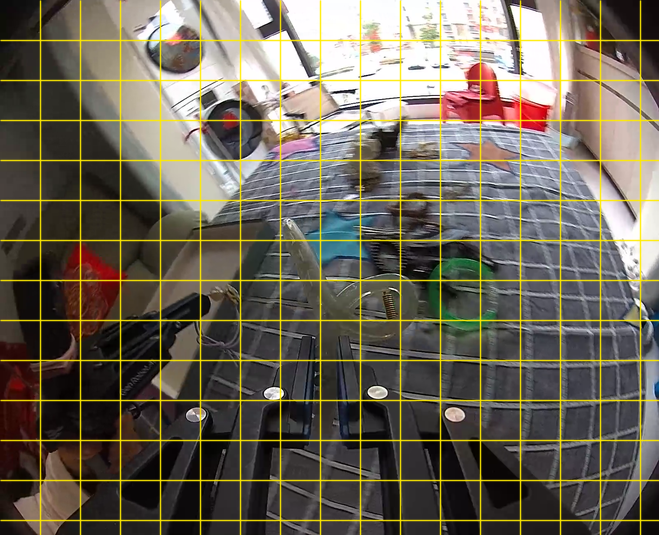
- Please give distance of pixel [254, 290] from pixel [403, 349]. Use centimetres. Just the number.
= 21.4
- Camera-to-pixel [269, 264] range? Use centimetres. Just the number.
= 36.8
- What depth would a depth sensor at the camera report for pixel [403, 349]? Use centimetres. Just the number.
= 22.8
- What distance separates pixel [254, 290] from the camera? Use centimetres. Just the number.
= 34.5
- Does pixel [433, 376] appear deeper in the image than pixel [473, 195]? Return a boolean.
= false
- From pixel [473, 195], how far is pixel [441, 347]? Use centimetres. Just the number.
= 23.6
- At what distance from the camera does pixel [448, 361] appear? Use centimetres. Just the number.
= 20.4
